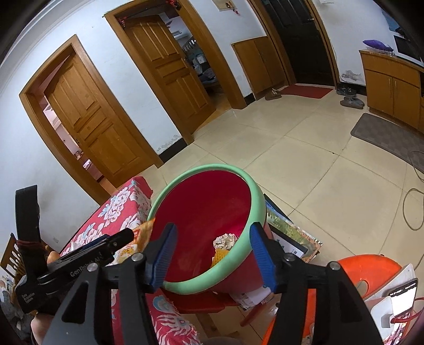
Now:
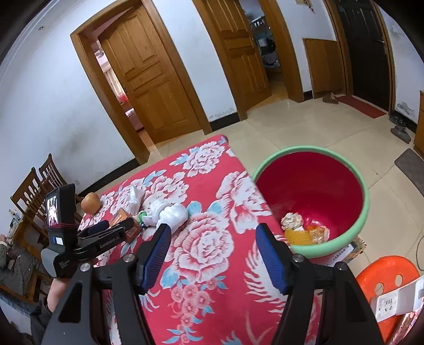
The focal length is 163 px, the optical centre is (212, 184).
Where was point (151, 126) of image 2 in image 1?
[109, 172]
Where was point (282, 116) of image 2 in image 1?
[226, 128]
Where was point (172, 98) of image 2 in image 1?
[120, 140]
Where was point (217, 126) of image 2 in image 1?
[167, 157]
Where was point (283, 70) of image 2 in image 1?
[220, 81]
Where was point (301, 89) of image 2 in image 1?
[241, 95]
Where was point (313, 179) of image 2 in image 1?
[220, 197]
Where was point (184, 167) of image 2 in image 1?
[104, 218]
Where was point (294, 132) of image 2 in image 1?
[239, 140]
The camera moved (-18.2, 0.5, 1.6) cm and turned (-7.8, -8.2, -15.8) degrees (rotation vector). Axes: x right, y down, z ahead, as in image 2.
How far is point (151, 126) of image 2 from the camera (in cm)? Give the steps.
In image 1: (109, 172)
Lens distortion: too large to triangulate
Depth by eye ≈ 207.9 cm
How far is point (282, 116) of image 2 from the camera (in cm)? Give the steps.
In image 1: (226, 128)
Lens distortion: too large to triangulate
Depth by eye ≈ 159.8 cm
